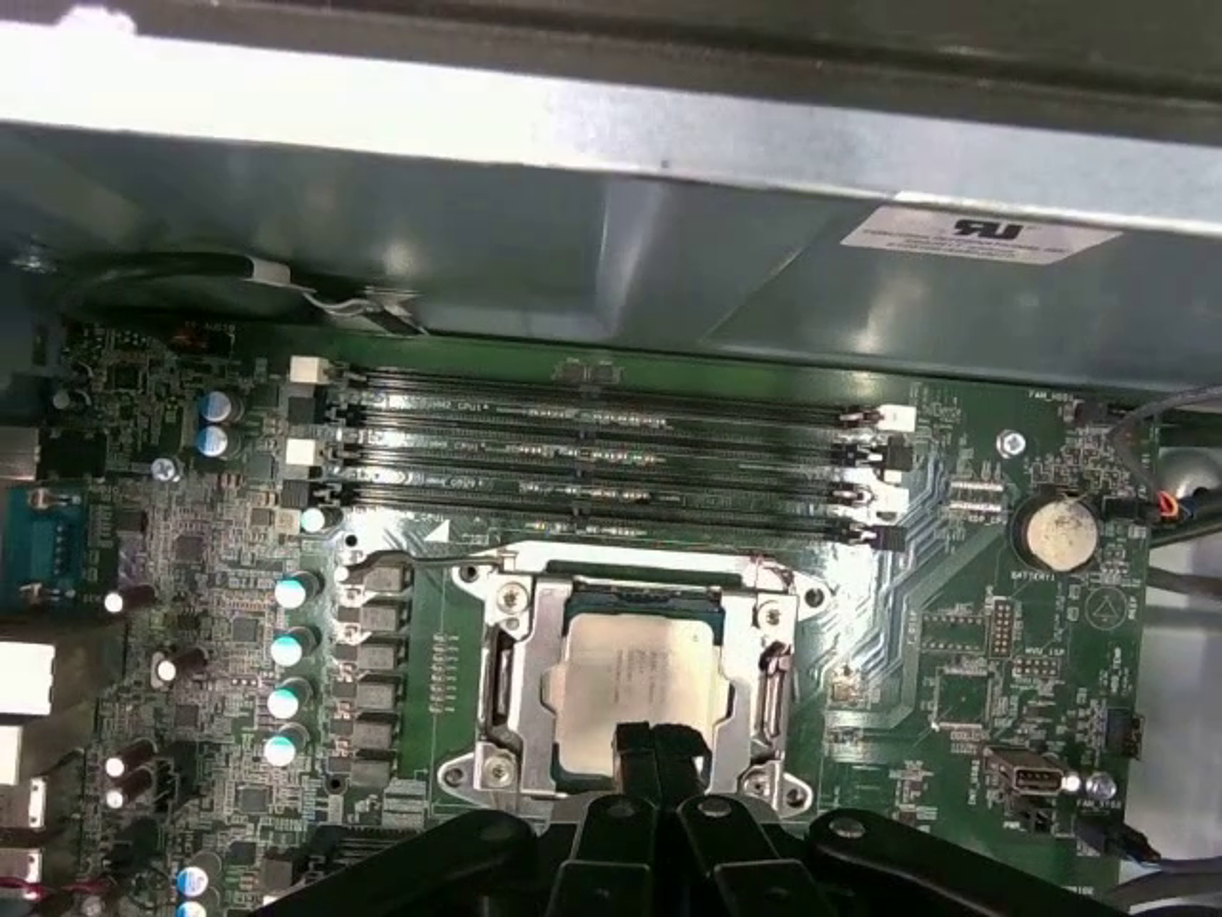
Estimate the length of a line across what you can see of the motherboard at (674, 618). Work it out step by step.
Real span ≈ 29.2 cm
Edges: (46, 618), (1140, 618)
Span in the image = 1140 - 46 = 1094 px
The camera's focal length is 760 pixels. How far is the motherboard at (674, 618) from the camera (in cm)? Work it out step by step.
Depth = focal length × real span / span in the image = 760 × 29.2 / 1094 = 20.3 cm
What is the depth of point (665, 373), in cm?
20.4
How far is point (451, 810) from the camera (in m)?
0.206
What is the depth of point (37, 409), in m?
0.186
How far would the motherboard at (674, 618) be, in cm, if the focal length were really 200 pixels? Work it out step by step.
Depth = focal length × real span / span in the image = 200 × 29.2 / 1094 = 5.3 cm
